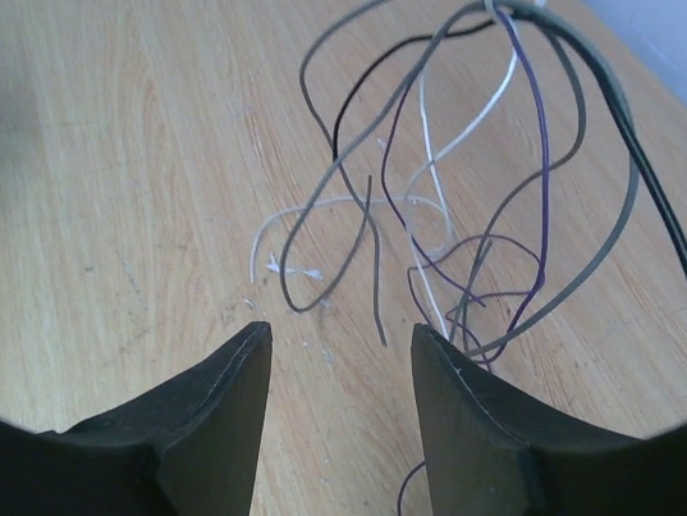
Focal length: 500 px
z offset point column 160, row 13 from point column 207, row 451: 413 millimetres
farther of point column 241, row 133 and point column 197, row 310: point column 241, row 133
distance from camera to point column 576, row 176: 465 millimetres
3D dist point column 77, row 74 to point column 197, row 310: 249 millimetres
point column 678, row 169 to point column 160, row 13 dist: 536 millimetres
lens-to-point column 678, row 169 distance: 497 millimetres
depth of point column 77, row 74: 427 millimetres
